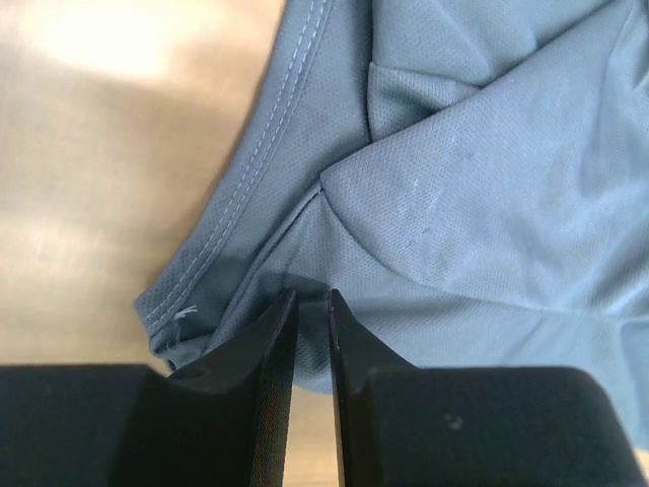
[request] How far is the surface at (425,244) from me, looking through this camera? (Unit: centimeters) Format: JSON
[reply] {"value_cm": 15.3}
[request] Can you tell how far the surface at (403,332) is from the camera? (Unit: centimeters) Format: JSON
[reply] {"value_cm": 16.8}
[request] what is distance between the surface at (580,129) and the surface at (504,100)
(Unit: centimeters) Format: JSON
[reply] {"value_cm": 4.5}
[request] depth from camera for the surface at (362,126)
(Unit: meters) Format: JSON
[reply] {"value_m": 0.138}
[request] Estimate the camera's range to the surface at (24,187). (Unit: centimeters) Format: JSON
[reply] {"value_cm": 11.4}
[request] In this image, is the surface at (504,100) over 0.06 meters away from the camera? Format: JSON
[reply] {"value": true}
